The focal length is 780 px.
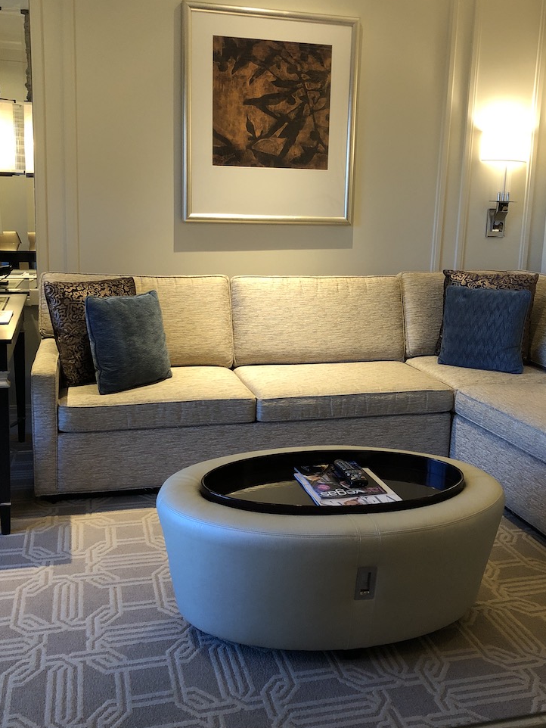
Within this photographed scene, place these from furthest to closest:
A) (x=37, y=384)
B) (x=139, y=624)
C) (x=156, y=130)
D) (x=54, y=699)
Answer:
1. (x=156, y=130)
2. (x=37, y=384)
3. (x=139, y=624)
4. (x=54, y=699)

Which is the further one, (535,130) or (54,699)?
(535,130)

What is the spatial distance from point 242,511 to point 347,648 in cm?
47

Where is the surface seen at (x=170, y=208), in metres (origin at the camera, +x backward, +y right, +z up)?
(-3.96, -0.52, 0.80)

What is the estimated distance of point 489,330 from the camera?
373cm

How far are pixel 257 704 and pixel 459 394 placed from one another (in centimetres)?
188

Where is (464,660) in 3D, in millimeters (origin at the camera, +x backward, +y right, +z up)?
(-2178, 534, -824)

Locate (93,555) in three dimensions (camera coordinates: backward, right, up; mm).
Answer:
(-2772, -632, -674)

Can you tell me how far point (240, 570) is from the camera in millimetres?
2067

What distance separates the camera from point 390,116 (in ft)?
13.6

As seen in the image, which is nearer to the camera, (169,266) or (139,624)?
(139,624)

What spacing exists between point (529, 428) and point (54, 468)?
1878 mm

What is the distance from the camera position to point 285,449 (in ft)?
8.74

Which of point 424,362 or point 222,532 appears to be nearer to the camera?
point 222,532

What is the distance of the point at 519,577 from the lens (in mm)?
2656

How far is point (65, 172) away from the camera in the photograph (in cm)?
379

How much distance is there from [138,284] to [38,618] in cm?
176

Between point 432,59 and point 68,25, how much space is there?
1.90m

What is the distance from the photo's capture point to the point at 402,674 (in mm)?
2110

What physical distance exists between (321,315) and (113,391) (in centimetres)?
120

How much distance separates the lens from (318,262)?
13.9 ft

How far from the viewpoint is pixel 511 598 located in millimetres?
2514

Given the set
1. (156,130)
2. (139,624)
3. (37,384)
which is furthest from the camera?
(156,130)
